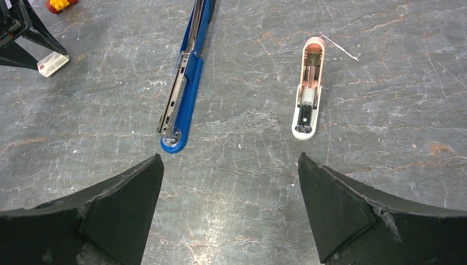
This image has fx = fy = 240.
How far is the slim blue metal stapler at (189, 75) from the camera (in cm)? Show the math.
Actual size ≈ 3.8 cm
Edges: (174, 72), (200, 78)
Size in the image = √((200 - 174)² + (78 - 72)²) = 27 px
Depth = focal length · actual size / size in the image = 240 · 3.8 / 27 = 33.8 cm
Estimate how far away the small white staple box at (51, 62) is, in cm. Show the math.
Actual size ≈ 5.8 cm
Edges: (39, 72), (63, 54)
Size in the image = √((63 - 39)² + (72 - 54)²) = 30 px
Depth = focal length · actual size / size in the image = 240 · 5.8 / 30 = 46.4 cm
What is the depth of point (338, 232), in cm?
9.3
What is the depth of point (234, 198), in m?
0.279
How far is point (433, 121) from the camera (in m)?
0.253
